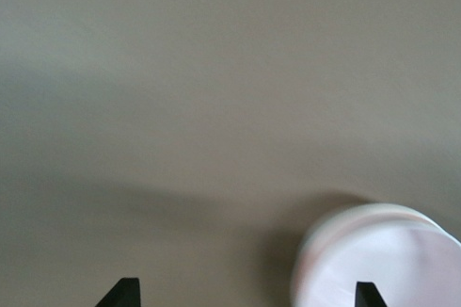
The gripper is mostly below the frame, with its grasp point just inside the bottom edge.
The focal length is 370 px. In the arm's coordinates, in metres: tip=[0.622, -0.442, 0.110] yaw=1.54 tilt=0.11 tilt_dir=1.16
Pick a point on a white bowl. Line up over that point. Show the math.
White bowl: at (388, 245)
Spot straight below the gripper: (242, 229)
Offset right in the picture ~ 0.099 m
Offset up in the picture ~ -0.008 m
Picture right, in the arm's axes = (cos(yaw), sin(yaw)) = (cos(1.54), sin(1.54)) = (0.031, 1.000)
Picture up, in the arm's axes = (-sin(yaw), cos(yaw)) = (-1.000, 0.031)
Move = offset right * picture right + offset up * picture up = 0.099 * (0.031, 1.000) + (-0.008) * (-1.000, 0.031) = (0.011, 0.099) m
Goal = tip + move = (0.622, -0.442) + (0.011, 0.099) = (0.633, -0.343) m
Length of the move = sqrt(0.011**2 + 0.099**2) = 0.100 m
Lined up already (within 0.02 m)? 0.100 >= 0.02, so no
